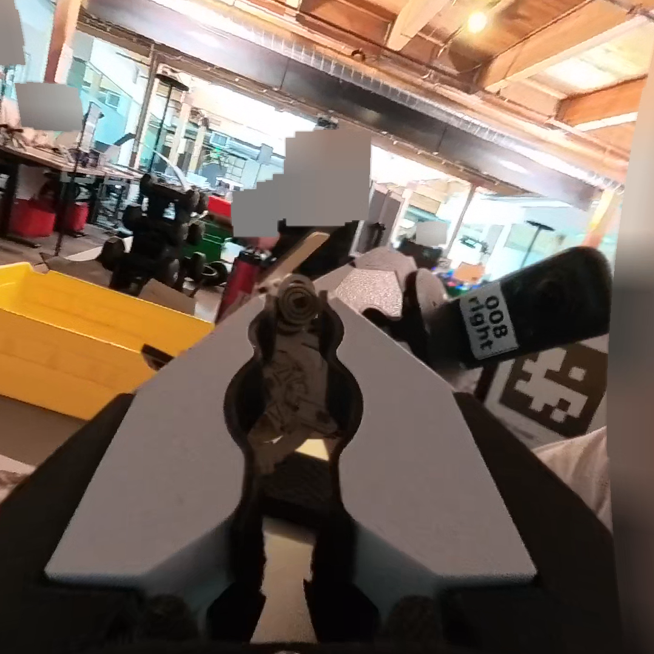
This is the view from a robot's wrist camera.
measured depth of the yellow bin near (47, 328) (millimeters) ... 492
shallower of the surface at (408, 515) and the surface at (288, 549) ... surface at (408, 515)
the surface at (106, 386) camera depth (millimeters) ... 517
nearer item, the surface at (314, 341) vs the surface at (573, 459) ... surface at (314, 341)
